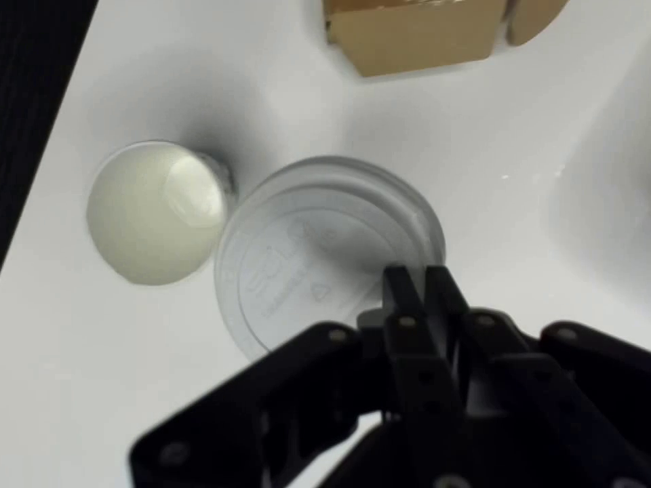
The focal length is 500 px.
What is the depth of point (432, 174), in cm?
39.9
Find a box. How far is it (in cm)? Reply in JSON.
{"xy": [397, 36], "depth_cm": 32.8}
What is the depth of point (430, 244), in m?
0.172
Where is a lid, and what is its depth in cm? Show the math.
Location: (334, 221)
Edge pixels: (219, 302), (416, 192)
Apparent size = √((416 - 219)² + (302 - 192)²) = 226 px
Actual size ≈ 8.3 cm
Depth = focal length · actual size / apparent size = 500 · 8.3 / 226 = 18.4 cm
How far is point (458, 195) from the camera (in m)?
0.403
